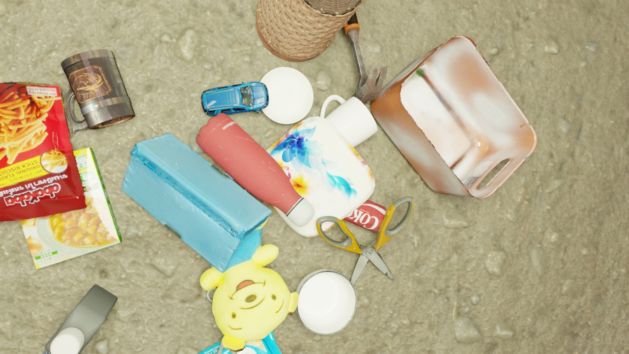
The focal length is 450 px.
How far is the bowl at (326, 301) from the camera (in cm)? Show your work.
Edges: (326, 269), (326, 334)
True size ≈ 12.0 cm
Size in pixels = 334 - 269 = 65 px
Distance from the camera = focal length * true size / size in pixels = 450 * 12.0 / 65 = 83.1 cm
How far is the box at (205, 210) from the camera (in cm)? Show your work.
Edges: (132, 150), (256, 250)
True size ≈ 26.4 cm
Size in pixels = sqrt((256 - 132)^2 + (250 - 150)^2) = 159 px
Distance from the camera = focal length * true size / size in pixels = 450 * 26.4 / 159 = 74.7 cm
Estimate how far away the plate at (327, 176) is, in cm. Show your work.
Edges: (282, 136), (346, 216)
True size ≈ 18.5 cm
Size in pixels = sqrt((346 - 282)^2 + (216 - 136)^2) = 102 px
Distance from the camera = focal length * true size / size in pixels = 450 * 18.5 / 102 = 81.6 cm
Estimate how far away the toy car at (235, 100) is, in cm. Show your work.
Edges: (201, 102), (268, 95)
True size ≈ 11.7 cm
Size in pixels = sqrt((268 - 201)^2 + (102 - 95)^2) = 67 px
Distance from the camera = focal length * true size / size in pixels = 450 * 11.7 / 67 = 78.6 cm
